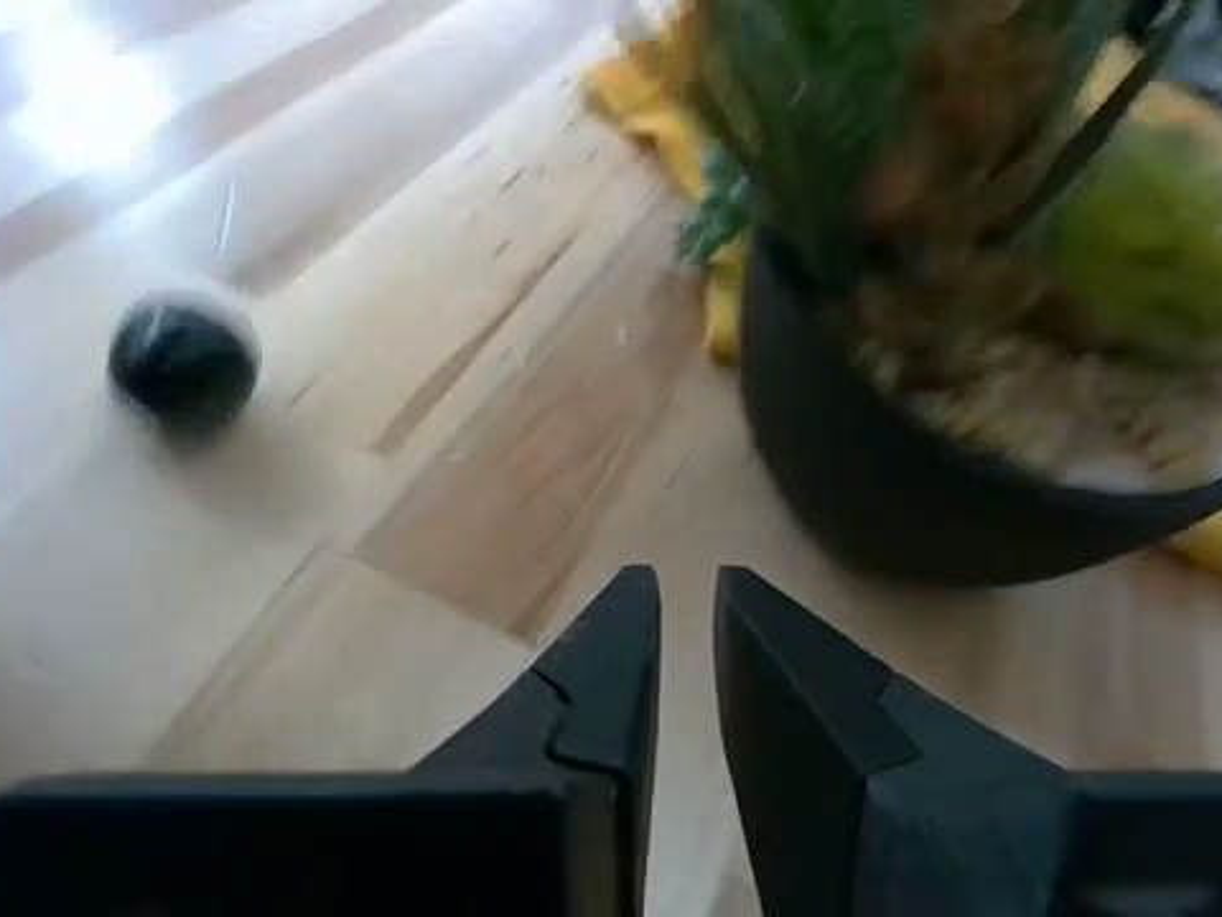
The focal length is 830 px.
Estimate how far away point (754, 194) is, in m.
0.137
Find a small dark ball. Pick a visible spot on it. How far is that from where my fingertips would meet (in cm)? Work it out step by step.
Where the fingertips would meet: pixel (700, 609), depth ≈ 11.0 cm
Small dark ball: pixel (187, 357), depth ≈ 15.1 cm
Forward = object depth − fingertip depth = 15.1 − 11.0 = 4.1 cm
Right of the fingertips ≈ -9.1 cm
Down from the fingertips ≈ -3.9 cm
Total distance = √(forward² + right² + down²) = √(4.1² + (-9.1)² + (-3.9)²) = 10.7 cm
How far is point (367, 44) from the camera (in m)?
0.261
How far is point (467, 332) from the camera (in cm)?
19.4
